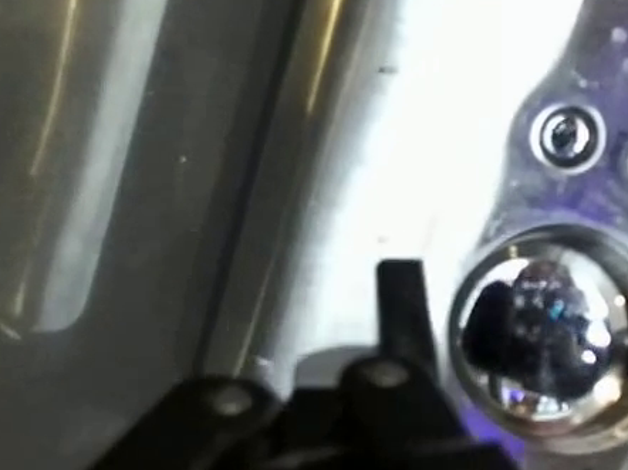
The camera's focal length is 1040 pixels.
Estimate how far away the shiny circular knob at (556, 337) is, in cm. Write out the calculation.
Actual span ≈ 4.0 cm
Endpoints: (556, 227), (556, 449)
Apparent span = 449 − 227 = 222 px
Distance = focal length × actual span / apparent span = 1040 × 4.0 / 222 = 18.7 cm
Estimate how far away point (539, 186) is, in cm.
19.5
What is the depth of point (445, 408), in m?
0.121
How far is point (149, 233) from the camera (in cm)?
24.4
